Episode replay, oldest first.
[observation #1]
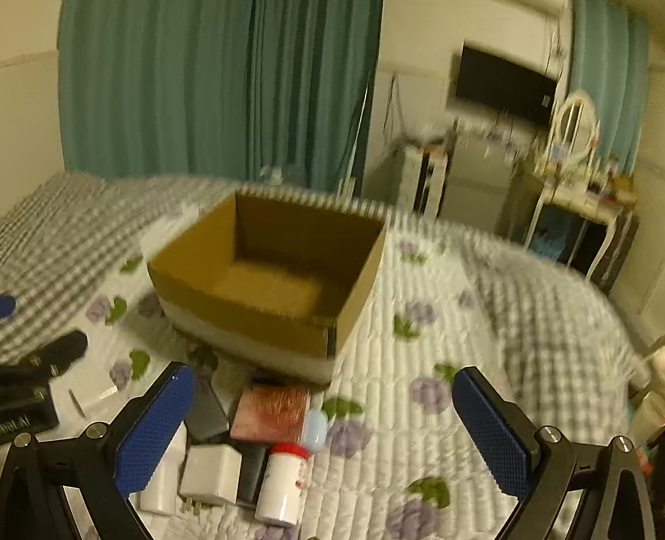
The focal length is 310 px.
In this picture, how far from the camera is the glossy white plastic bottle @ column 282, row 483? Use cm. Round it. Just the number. 21
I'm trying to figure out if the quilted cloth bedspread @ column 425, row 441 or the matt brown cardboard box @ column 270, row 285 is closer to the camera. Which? quilted cloth bedspread
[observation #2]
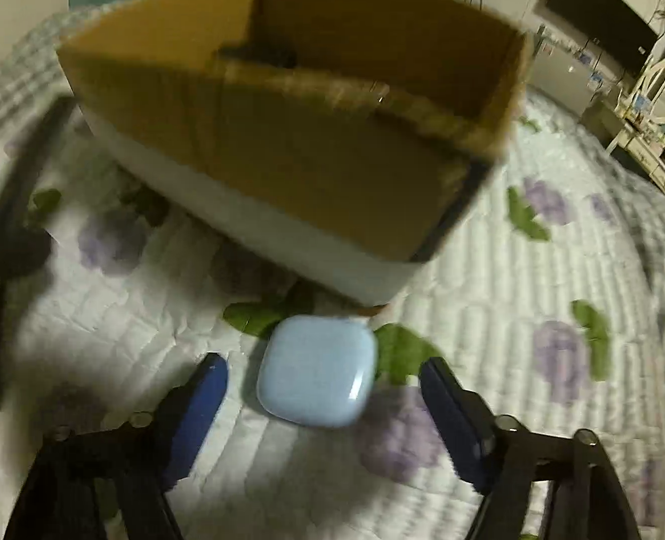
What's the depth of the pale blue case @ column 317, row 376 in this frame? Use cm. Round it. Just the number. 12
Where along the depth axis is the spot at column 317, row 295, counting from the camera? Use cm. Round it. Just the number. 15
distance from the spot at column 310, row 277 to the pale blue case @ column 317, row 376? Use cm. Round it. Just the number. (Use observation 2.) 4
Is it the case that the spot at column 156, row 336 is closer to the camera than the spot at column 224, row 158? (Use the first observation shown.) Yes
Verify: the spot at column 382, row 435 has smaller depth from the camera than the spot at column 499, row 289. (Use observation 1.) Yes
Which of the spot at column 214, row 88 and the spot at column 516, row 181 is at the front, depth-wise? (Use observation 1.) spot at column 214, row 88
